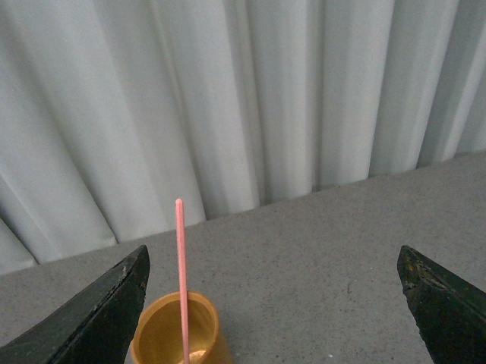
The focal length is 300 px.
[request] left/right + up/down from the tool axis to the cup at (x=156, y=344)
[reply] 3.7 in left, 8.5 in down
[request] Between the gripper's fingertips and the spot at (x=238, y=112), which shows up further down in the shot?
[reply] the gripper's fingertips
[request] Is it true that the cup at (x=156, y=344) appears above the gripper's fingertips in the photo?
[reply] no
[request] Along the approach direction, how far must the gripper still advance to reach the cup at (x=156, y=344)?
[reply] 4.0 in
